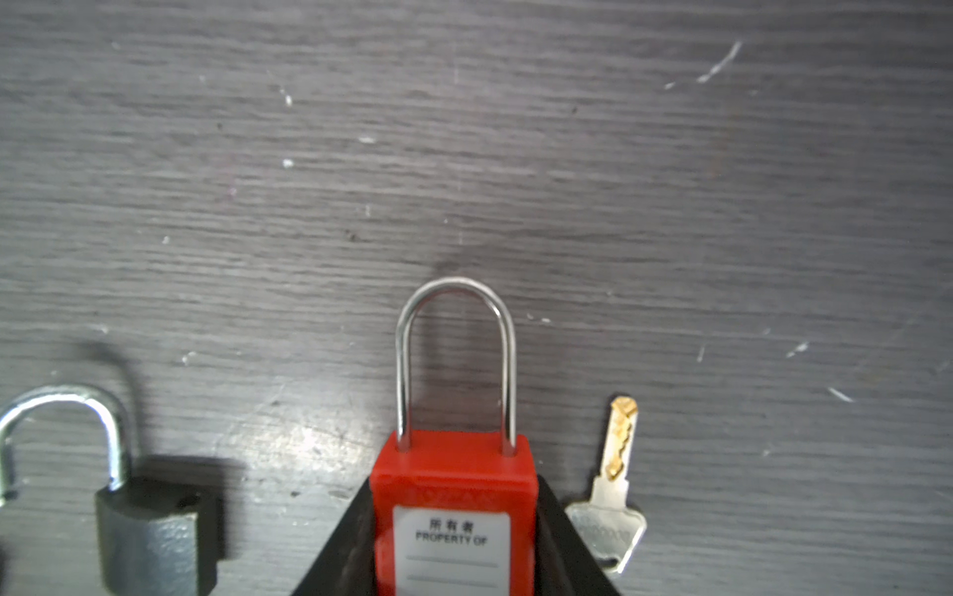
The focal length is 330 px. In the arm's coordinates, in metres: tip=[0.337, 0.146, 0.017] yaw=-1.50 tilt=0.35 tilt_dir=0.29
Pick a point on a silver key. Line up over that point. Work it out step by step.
Silver key: at (610, 526)
Going straight down, the gripper lands at: (451, 492)
Offset right in the picture ≈ 0.046 m
Offset up in the picture ≈ -0.012 m
Picture right, in the arm's axes = (cos(yaw), sin(yaw)) = (cos(-1.50), sin(-1.50)) = (0.071, -0.997)
Picture up, in the arm's axes = (-sin(yaw), cos(yaw)) = (0.997, 0.071)
Move = offset right * picture right + offset up * picture up = 0.046 * (0.071, -0.997) + (-0.012) * (0.997, 0.071) = (-0.009, -0.047) m
Target = tip + move = (0.337, 0.146) + (-0.009, -0.047) = (0.328, 0.099) m
Length of the move = sqrt((-0.009)^2 + (-0.047)^2) = 0.048 m
Already lined up (within 0.02 m)? 0.048 >= 0.02, so no
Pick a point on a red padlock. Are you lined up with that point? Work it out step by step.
Red padlock: at (454, 487)
Going straight down, the gripper lands at: (451, 492)
Offset right in the picture ≈ 0.002 m
Offset up in the picture ≈ 0.014 m
Picture right, in the arm's axes = (cos(yaw), sin(yaw)) = (cos(-1.50), sin(-1.50)) = (0.071, -0.997)
Picture up, in the arm's axes = (-sin(yaw), cos(yaw)) = (0.997, 0.071)
Move = offset right * picture right + offset up * picture up = 0.002 * (0.071, -0.997) + 0.014 * (0.997, 0.071) = (0.014, -0.001) m
Target = tip + move = (0.337, 0.146) + (0.014, -0.001) = (0.351, 0.145) m
Length of the move = sqrt(0.014^2 + (-0.001)^2) = 0.014 m
Lined up (within 0.02 m)? 0.014 < 0.02, so yes
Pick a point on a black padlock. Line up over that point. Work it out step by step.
Black padlock: at (157, 520)
Going straight down, the gripper lands at: (451, 492)
Offset right in the picture ≈ -0.080 m
Offset up in the picture ≈ -0.004 m
Picture right, in the arm's axes = (cos(yaw), sin(yaw)) = (cos(-1.50), sin(-1.50)) = (0.071, -0.997)
Picture up, in the arm's axes = (-sin(yaw), cos(yaw)) = (0.997, 0.071)
Move = offset right * picture right + offset up * picture up = -0.080 * (0.071, -0.997) + (-0.004) * (0.997, 0.071) = (-0.010, 0.079) m
Target = tip + move = (0.337, 0.146) + (-0.010, 0.079) = (0.327, 0.225) m
Length of the move = sqrt((-0.010)^2 + 0.079^2) = 0.080 m
Already lined up (within 0.02 m)? 0.080 >= 0.02, so no
